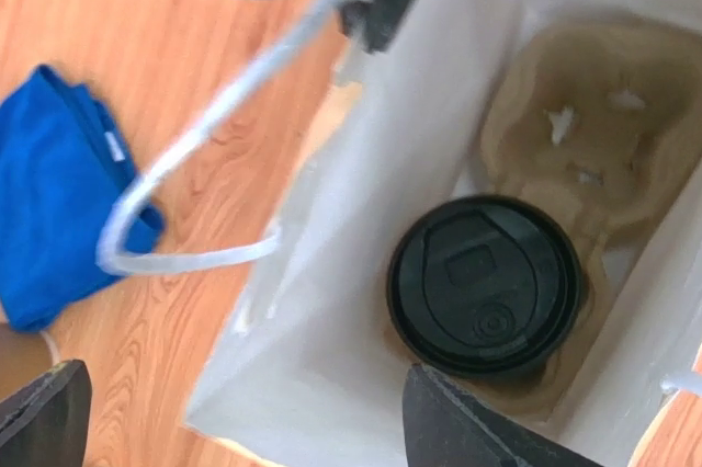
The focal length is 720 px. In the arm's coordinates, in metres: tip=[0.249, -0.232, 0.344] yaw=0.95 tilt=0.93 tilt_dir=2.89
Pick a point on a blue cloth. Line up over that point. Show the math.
Blue cloth: pixel (36, 178)
Where the gripper would land: (445, 320)
Offset right in the image ~ -0.325 m
Offset up in the image ~ 0.092 m
Image right, in the arm's axes = (cos(yaw), sin(yaw)) = (cos(0.95), sin(0.95)) = (0.582, 0.813)
Image up, in the arm's axes = (-sin(yaw), cos(yaw)) = (-0.813, 0.582)
Move = offset right * image right + offset up * image up = -0.325 * (0.582, 0.813) + 0.092 * (-0.813, 0.582) = (-0.264, -0.211) m
Goal = tip + move = (0.249, -0.232) + (-0.264, -0.211) = (-0.015, -0.443) m
Length of the move = sqrt((-0.264)**2 + (-0.211)**2) = 0.338 m
Lined up before the move (within 0.02 m)? 0.338 >= 0.02, so no
